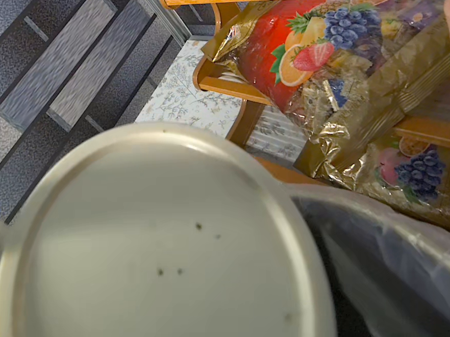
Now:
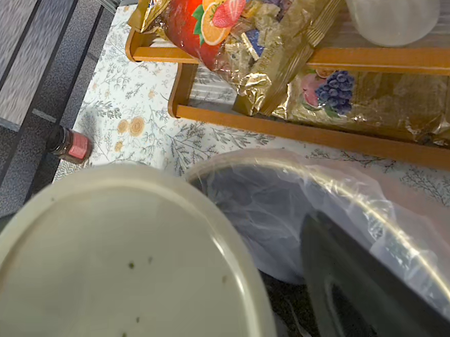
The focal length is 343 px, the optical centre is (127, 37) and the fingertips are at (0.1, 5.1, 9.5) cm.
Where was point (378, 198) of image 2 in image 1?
out of view
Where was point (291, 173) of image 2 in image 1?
[367, 218]
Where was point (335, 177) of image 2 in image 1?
[422, 232]
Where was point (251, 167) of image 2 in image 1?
[321, 204]
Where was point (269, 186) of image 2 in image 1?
[338, 229]
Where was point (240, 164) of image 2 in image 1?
[309, 198]
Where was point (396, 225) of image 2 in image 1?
out of view
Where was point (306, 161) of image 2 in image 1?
[387, 211]
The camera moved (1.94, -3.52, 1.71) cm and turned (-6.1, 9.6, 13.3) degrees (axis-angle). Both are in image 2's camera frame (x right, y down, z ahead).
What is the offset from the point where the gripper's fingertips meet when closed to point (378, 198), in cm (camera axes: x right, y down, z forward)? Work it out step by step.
Match in image 1: out of view, so can't triangulate
Depth ≈ 17.9 cm
Right of the camera ≈ 13.1 cm
Down from the camera ≈ 7.9 cm
From the fingertips = (right, down, depth) − fingertips = (13.1, 7.9, 17.9) − (0.1, 5.1, 9.5) = (13.0, 2.8, 8.4) cm
Between the fingers? no
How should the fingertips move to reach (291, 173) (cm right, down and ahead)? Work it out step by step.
Match in image 1: (367, 218)
Lens distortion: small
Corrected for the turn = (367, 218) rotated by (6.1, -9.6, -13.3) degrees = (308, 114)
Shift in y = 114 − 173 = -59 px
Pixels from centre = 114 − 37 = 77 px
Depth = (focal length × move down − pixels from centre × move ahead) ÷ shift = (343 × (-3.52) − 77 × 1.71) ÷ (-59) = (-1207.36 − 131.67) ÷ (-59) = -1339.03 ÷ (-59) = 22.7 cm
Right of the camera ≈ 10.8 cm
Down from the camera ≈ 8.4 cm
From the fingertips = (right, down, depth) − fingertips = (10.8, 8.4, 22.7) − (0.1, 5.1, 9.5) = (10.7, 3.3, 13.2) cm
Between the fingers? no
